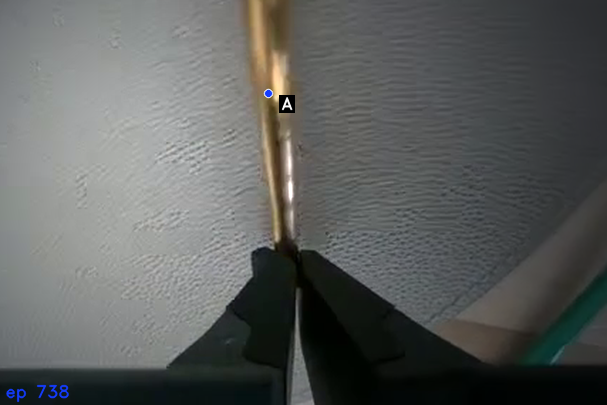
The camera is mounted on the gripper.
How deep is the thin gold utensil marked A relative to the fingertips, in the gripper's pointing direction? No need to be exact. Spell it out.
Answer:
One centimetre
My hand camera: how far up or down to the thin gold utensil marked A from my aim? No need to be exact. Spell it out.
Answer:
Up by four centimetres
